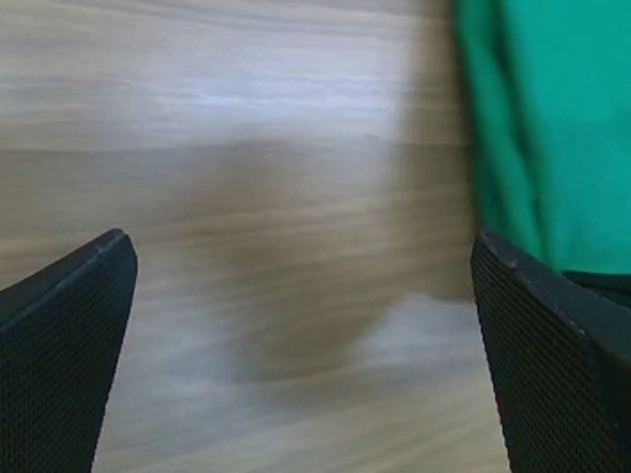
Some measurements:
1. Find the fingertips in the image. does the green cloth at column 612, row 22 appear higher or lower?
In the image, the green cloth at column 612, row 22 appears higher than the fingertips.
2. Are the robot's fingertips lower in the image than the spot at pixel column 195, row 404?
No.
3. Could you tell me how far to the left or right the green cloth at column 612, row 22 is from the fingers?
Approximately 149mm to the right.
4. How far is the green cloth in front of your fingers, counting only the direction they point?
196mm more.
